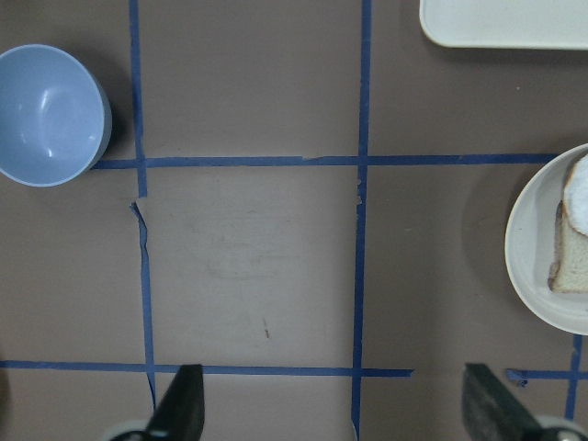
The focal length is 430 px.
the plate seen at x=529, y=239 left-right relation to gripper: Right
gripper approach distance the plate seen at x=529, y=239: 31 cm
